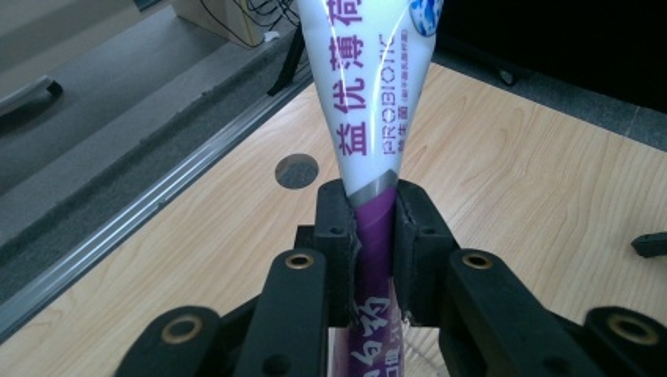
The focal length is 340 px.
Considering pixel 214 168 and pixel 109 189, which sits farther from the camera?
pixel 109 189

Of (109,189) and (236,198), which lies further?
(109,189)

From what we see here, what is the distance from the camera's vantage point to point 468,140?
38.4cm

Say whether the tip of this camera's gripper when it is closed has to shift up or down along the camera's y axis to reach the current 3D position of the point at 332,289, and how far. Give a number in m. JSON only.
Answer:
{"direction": "down", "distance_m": 0.017}

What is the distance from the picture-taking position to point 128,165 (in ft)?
3.94

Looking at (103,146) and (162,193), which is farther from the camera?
(103,146)

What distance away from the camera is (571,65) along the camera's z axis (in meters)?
0.77

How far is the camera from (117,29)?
105.8 centimetres

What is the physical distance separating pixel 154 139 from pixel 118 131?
0.15 metres

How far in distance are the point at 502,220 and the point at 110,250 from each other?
108.6cm

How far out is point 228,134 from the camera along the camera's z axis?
122.9cm

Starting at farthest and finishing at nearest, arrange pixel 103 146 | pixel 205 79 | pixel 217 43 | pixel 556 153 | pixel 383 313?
pixel 217 43 > pixel 205 79 > pixel 103 146 > pixel 556 153 > pixel 383 313

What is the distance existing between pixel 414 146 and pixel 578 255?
0.19m

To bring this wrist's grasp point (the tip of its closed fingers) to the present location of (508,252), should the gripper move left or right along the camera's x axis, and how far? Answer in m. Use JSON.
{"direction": "right", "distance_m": 0.151}

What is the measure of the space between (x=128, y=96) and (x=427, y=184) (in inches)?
56.43

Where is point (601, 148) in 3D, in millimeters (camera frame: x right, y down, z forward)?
(290, -43, 363)

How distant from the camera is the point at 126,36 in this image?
162.6cm

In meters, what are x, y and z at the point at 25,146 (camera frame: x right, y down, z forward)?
(-1.156, -0.155, 1.276)

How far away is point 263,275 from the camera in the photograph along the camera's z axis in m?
0.32

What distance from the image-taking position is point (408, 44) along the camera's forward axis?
0.09m

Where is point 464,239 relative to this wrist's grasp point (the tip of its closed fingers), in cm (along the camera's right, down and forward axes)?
(11.4, 4.2, 20.6)

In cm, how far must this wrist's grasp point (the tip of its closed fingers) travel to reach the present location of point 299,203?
24.9

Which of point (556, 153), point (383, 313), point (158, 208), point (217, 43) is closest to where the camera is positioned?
point (383, 313)

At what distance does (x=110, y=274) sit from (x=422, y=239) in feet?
1.16

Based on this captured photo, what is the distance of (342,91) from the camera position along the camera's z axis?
0.291 feet

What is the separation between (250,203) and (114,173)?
107.1 cm

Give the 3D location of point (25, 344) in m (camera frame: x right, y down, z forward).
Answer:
(-0.270, 0.139, 0.299)
